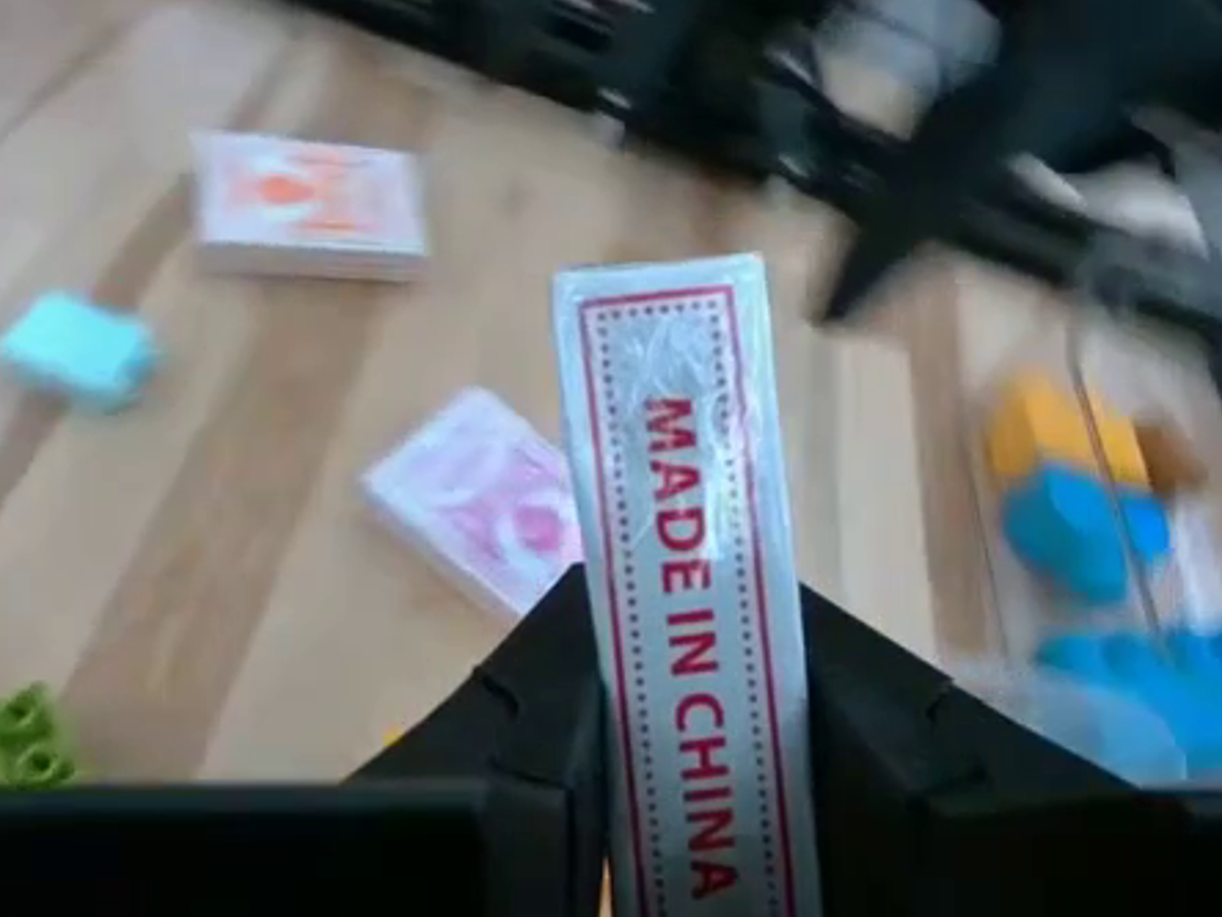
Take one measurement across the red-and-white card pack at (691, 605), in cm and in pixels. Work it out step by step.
Real span ≈ 1.8 cm
Opposite edges: (591, 616), (797, 595)
Span in the image = sqrt((797 - 591)^2 + (616 - 595)^2) = 207 px
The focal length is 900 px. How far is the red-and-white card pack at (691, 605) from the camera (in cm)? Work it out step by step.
Depth = focal length * real span / span in the image = 900 * 1.8 / 207 = 7.8 cm
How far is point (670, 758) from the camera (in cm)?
7.6
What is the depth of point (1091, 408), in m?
0.456
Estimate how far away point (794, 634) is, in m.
0.077
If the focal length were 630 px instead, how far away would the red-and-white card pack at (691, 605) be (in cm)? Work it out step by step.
Depth = focal length * real span / span in the image = 630 * 1.8 / 207 = 5.5 cm
